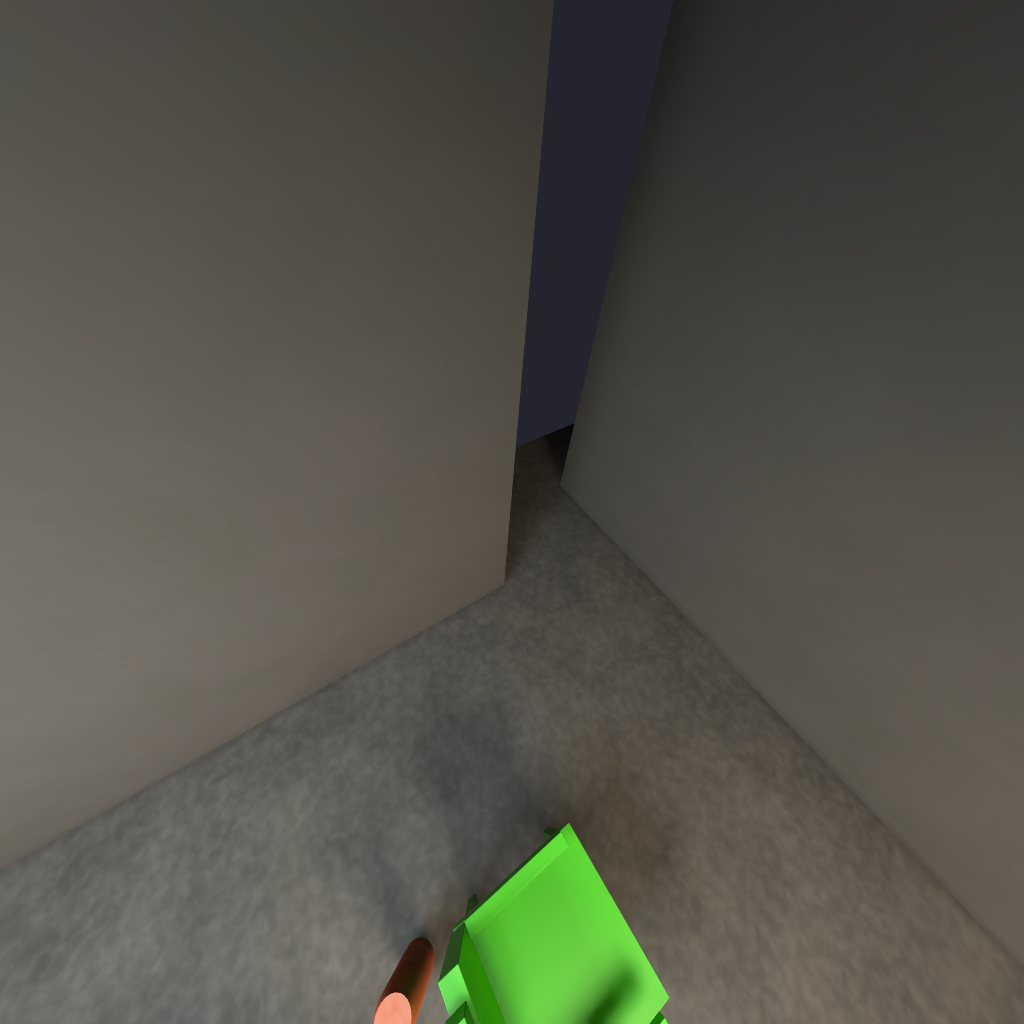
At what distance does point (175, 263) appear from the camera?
61.7cm

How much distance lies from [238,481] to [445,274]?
71.9 centimetres

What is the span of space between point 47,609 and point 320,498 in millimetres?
643

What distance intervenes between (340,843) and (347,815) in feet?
0.305

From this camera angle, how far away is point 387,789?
1.714 metres

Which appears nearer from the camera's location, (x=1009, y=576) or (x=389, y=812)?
(x=1009, y=576)

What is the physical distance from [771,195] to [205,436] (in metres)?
1.742

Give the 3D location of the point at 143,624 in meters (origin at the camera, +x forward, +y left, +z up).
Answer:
(1.067, 1.059, -0.323)

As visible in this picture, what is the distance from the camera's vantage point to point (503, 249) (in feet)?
2.970

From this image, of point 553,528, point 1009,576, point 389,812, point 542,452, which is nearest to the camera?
point 1009,576

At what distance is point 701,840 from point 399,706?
1.530 metres

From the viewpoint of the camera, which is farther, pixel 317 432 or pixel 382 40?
pixel 317 432

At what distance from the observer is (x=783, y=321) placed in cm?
127.4

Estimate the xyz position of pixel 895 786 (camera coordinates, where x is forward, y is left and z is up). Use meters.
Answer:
(1.618, -1.671, -1.196)

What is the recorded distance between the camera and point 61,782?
4.373ft

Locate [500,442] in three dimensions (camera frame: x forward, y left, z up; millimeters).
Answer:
(1399, 43, 262)

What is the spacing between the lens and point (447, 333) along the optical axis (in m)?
0.975

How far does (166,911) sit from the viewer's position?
56.85 inches

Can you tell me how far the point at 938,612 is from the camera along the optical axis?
124.1cm

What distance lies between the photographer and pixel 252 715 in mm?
1757

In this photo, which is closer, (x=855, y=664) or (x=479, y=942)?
(x=479, y=942)

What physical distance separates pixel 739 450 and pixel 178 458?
1885 millimetres

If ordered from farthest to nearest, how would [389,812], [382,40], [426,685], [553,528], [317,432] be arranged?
[553,528] > [426,685] > [389,812] > [317,432] > [382,40]
